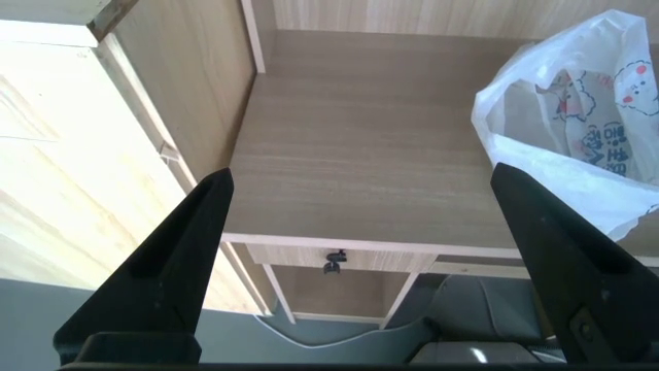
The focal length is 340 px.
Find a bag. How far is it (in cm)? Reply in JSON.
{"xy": [578, 113], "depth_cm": 54.8}
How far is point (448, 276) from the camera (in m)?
1.13
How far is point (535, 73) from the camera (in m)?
0.56
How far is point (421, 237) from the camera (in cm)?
44.8
